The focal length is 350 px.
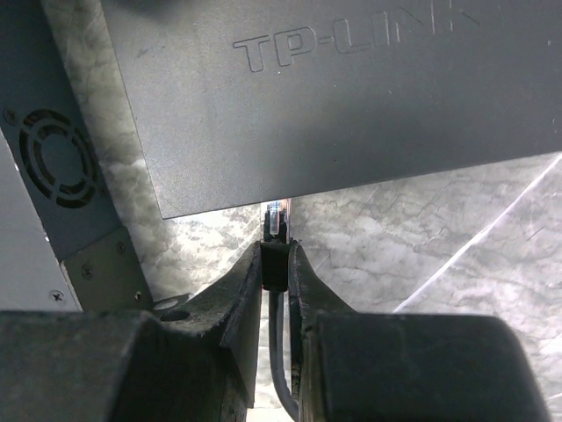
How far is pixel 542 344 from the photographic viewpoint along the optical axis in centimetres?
16.3

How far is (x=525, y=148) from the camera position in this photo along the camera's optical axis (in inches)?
4.57

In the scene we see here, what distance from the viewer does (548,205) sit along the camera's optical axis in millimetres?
146

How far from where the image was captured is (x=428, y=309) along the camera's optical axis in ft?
0.528

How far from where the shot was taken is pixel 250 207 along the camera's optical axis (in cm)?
15.2

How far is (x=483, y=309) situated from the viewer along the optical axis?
0.160 meters

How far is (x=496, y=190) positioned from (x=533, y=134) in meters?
0.036

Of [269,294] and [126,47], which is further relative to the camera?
[269,294]

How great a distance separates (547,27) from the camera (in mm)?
106

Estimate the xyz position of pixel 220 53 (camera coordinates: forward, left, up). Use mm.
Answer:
(112, 22, 51)

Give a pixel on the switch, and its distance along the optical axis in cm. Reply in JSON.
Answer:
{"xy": [334, 98], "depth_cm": 11.5}

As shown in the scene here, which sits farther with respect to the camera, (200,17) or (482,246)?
(482,246)

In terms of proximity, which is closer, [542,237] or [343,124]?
[343,124]

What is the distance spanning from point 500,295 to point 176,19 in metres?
0.174

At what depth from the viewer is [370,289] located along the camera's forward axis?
0.160m

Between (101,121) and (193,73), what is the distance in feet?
0.188

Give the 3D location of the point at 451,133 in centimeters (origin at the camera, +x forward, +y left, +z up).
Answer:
(11.6, -5.5, 2.6)

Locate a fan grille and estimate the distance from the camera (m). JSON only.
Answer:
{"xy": [48, 162], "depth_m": 0.120}

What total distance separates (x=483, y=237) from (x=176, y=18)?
0.148m
